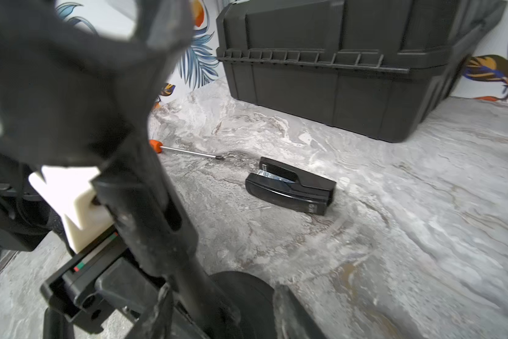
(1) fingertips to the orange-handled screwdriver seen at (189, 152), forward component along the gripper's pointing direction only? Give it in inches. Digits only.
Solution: 12.5
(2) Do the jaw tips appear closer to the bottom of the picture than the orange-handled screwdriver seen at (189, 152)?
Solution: Yep.
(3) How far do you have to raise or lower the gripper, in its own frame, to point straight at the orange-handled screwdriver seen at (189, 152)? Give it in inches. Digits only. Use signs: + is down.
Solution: 1.8
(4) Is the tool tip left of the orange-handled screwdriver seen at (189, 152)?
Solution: Nope.
